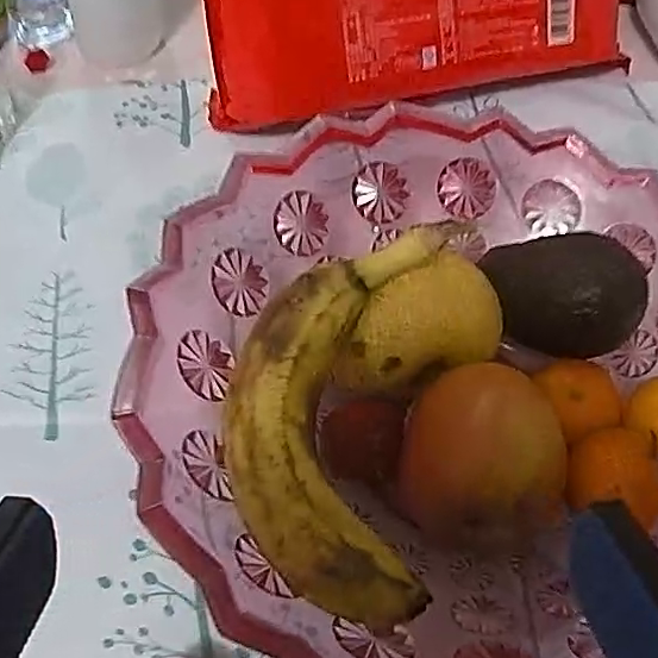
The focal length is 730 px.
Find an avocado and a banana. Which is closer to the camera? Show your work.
Avocado: at (571, 293), depth: about 29.0 cm
Banana: at (298, 436), depth: about 24.2 cm
Compare the depths: 24.2 < 29.0
Closer: banana
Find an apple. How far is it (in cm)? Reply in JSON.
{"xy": [482, 447], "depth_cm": 24.2}
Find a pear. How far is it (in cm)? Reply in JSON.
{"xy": [428, 317], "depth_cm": 27.4}
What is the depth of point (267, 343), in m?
0.257
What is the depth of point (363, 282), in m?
0.268
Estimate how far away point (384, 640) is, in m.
0.217
